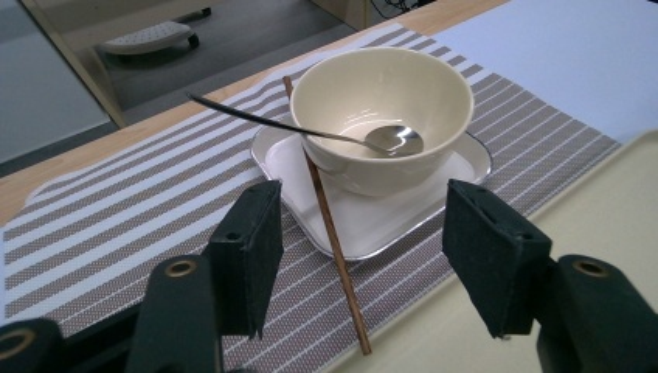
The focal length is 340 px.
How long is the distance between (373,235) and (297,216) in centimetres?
5.4

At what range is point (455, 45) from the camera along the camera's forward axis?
0.380m

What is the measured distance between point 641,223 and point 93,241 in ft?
1.271

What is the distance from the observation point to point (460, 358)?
181 millimetres

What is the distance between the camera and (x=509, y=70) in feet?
1.126

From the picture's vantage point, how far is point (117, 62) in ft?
5.302

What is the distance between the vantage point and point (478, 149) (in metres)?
0.259

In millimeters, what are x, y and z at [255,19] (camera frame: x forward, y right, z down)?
(1788, -397, -891)

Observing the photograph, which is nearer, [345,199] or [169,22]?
[345,199]

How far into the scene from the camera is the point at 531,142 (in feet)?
0.918

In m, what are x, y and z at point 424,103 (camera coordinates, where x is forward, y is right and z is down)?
(0.263, 0.074, -0.065)

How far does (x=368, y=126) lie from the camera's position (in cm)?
28.1

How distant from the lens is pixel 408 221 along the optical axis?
0.779ft

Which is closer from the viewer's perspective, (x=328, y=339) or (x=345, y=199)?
(x=328, y=339)

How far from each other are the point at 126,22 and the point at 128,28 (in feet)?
0.067

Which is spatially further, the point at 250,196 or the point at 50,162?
the point at 50,162

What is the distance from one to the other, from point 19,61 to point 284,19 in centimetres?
115.4

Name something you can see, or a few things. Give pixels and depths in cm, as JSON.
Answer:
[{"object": "striped mat", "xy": [132, 226], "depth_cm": 25.7}, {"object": "thin brown chopstick", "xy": [334, 240], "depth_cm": 21.0}, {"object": "white square plate", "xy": [373, 223], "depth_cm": 24.0}, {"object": "cream bowl", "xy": [388, 100], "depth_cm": 27.6}]
